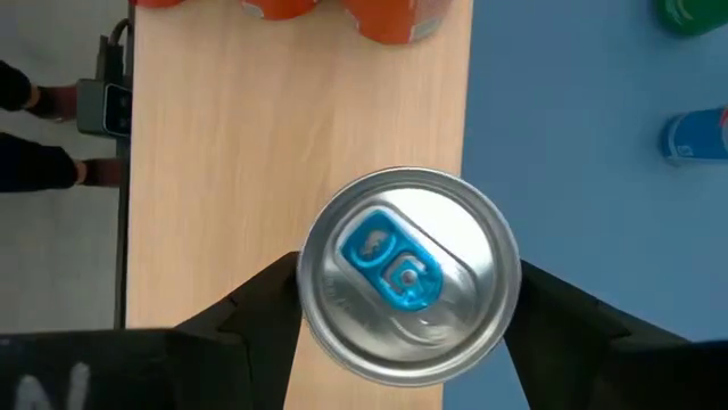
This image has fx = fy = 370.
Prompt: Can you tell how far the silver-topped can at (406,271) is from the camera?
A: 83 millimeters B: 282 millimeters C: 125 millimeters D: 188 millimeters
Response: A: 83 millimeters

